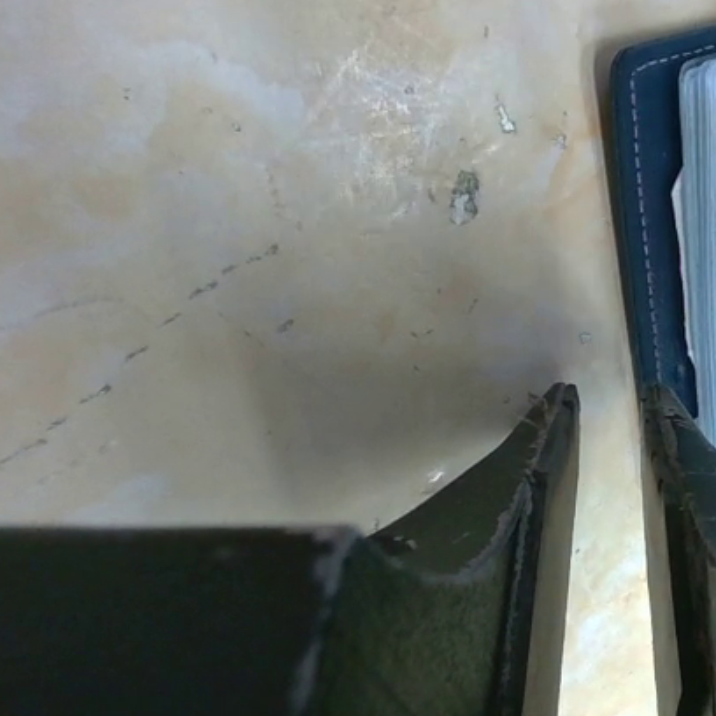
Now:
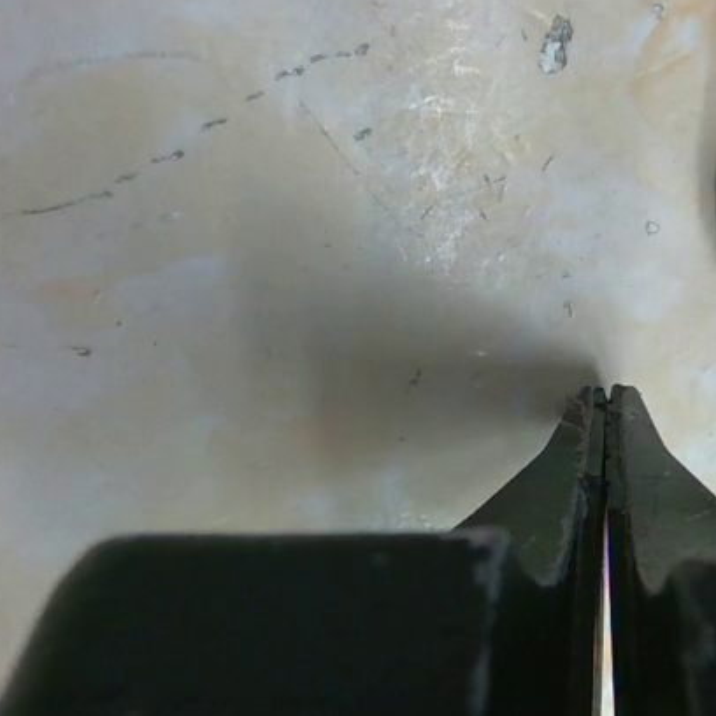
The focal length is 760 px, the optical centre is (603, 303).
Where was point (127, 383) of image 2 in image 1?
hidden
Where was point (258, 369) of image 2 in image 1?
hidden
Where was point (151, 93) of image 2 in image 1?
[69, 342]
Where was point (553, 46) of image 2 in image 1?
[461, 199]
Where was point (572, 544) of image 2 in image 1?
on the gripper
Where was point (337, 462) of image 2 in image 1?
hidden
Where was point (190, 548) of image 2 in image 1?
on the gripper
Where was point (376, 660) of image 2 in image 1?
on the gripper
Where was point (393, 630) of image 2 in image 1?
on the gripper
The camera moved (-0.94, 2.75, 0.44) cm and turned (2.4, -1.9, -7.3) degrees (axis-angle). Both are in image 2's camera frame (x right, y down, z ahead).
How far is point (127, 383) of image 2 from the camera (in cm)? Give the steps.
Match in image 1: hidden, so can't triangulate
Estimated depth ≈ 10.6 cm
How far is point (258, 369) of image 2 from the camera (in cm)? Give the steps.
Match in image 1: hidden, so can't triangulate
Estimated depth ≈ 11.6 cm
